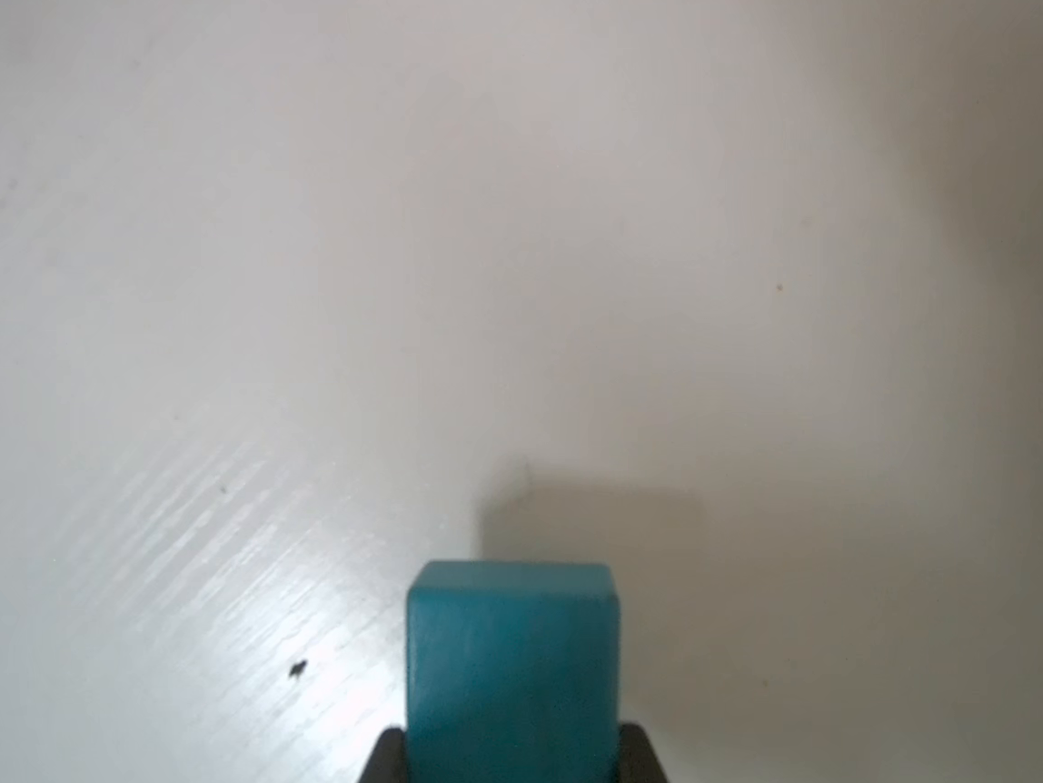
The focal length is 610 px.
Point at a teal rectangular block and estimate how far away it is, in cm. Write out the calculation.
Position in the image: (513, 628)
Edge pixels: (409, 770), (613, 770)
Apparent size = 613 − 409 = 204 px
Real size ≈ 2.7 cm
Depth = focal length × real size ÷ apparent size = 610 × 2.7 ÷ 204 = 8.1 cm
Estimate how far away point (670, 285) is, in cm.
9.9
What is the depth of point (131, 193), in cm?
10.4
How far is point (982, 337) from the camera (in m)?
0.10
